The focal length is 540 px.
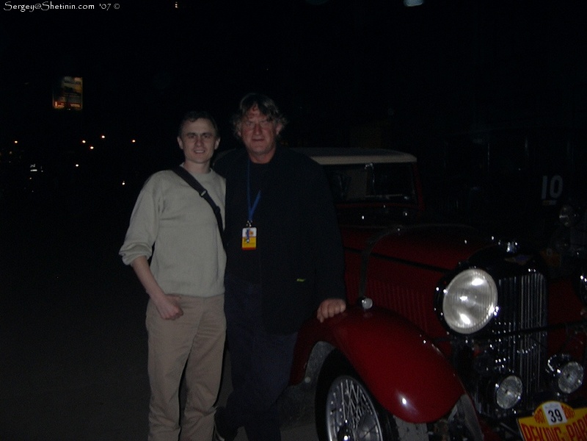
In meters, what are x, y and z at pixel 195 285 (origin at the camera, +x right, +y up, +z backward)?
(-0.48, -0.32, -2.62)

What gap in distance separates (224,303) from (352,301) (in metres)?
0.82

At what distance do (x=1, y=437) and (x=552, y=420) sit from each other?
3.16 meters

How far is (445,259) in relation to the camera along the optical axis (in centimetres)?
260

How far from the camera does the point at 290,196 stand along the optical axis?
2.56 meters

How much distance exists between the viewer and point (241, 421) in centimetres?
278

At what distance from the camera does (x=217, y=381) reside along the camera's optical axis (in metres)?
2.89

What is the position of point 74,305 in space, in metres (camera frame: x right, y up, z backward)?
(-2.65, -1.03, -6.49)

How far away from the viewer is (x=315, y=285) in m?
2.65

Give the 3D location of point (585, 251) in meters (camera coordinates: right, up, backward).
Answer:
(1.78, -0.19, -3.28)

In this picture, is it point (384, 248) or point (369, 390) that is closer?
point (369, 390)

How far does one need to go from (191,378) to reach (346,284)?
1.04 m

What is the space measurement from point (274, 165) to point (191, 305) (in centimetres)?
80

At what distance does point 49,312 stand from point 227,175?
431 cm

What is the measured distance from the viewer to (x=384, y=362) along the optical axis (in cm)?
229

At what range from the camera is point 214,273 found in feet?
8.79

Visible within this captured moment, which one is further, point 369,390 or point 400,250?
point 400,250

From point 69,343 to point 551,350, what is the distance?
4.19 m

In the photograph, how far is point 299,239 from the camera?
2.59 m

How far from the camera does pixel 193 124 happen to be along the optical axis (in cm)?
272
